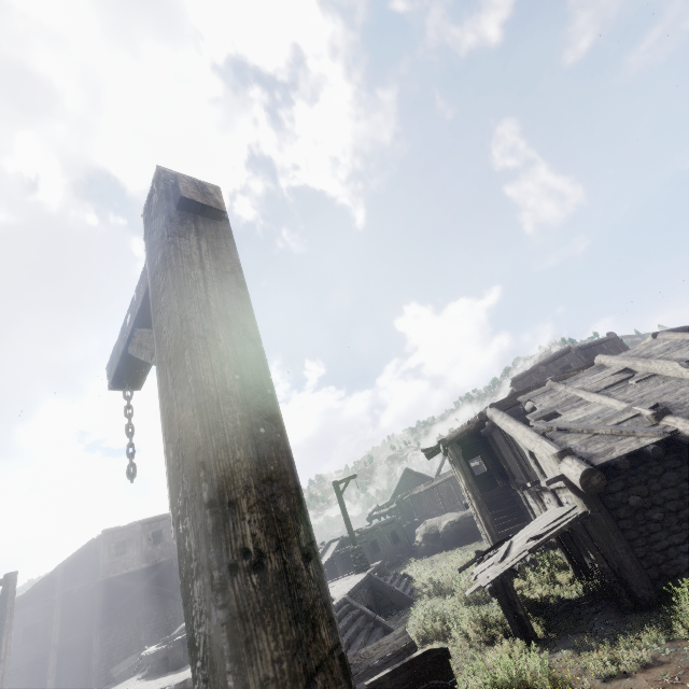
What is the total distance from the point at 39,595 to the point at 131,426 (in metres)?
36.9

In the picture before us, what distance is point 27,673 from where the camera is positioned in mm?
23578

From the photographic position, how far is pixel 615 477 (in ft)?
27.2

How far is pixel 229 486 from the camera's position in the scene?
895 millimetres

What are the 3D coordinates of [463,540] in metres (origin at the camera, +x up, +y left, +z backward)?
(-14.69, -8.89, -25.75)

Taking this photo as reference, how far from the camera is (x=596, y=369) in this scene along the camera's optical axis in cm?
1320

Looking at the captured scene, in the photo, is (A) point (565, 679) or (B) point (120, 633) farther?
(B) point (120, 633)

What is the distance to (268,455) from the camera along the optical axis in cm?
101

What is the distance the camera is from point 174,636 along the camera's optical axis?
15.0 m

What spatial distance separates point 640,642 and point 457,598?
6877 mm

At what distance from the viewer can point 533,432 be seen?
10688mm

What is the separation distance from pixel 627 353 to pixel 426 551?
21669 millimetres

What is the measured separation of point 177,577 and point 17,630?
9.80m

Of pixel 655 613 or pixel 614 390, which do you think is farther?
pixel 614 390

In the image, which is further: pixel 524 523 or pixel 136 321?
pixel 524 523

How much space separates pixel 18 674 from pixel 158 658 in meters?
22.3

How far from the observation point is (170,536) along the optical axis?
26.5 m

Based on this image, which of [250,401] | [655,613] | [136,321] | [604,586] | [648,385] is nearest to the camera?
[250,401]

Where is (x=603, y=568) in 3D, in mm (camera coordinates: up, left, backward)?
(-4961, -5722, -7613)

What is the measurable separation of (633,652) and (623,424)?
5.11m

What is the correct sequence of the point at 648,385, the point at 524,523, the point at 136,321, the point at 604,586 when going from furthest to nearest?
the point at 524,523 → the point at 648,385 → the point at 604,586 → the point at 136,321

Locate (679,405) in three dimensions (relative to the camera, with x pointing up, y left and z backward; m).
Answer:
(-1.55, -8.57, -8.80)

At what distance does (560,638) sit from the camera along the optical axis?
23.7 feet
